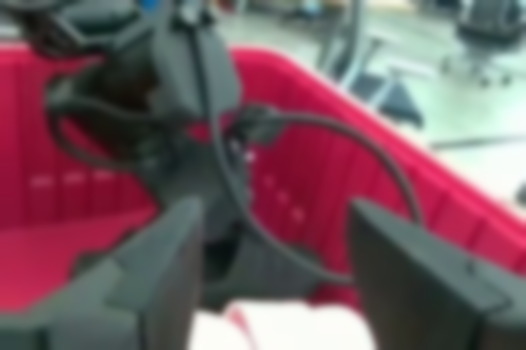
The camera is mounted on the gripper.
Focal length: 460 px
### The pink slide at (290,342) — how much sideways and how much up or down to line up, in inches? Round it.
Right 1 inch; down 9 inches.

